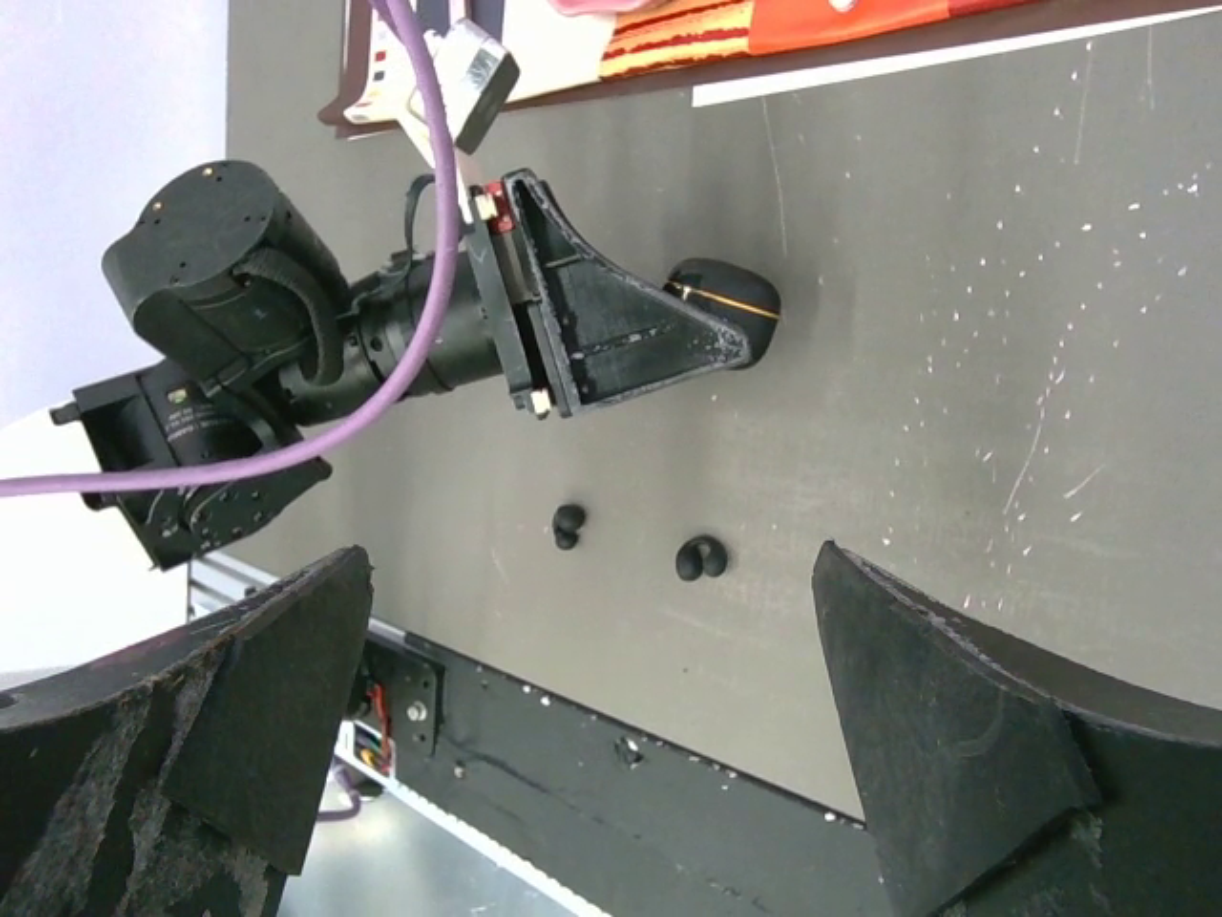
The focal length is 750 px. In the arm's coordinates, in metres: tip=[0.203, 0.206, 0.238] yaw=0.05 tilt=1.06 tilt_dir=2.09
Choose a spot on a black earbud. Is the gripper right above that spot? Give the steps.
Black earbud: pixel (701, 554)
Spot straight below the gripper: (920, 517)
Gap right in the picture ≈ -0.109 m
Gap up in the picture ≈ -0.024 m
Picture right, in the arm's axes = (cos(yaw), sin(yaw)) = (cos(0.05), sin(0.05)) = (0.999, 0.050)
Picture up, in the arm's axes = (-sin(yaw), cos(yaw)) = (-0.050, 0.999)
Move = gap right · picture right + gap up · picture up = -0.109 · (0.999, 0.050) + (-0.024) · (-0.050, 0.999) = (-0.108, -0.029) m
Target = tip + move = (0.203, 0.206) + (-0.108, -0.029) = (0.095, 0.177) m
Distance to move = √((-0.108)² + (-0.029)²) = 0.112 m
Lined up (within 0.02 m)? 0.112 ≥ 0.02, so no
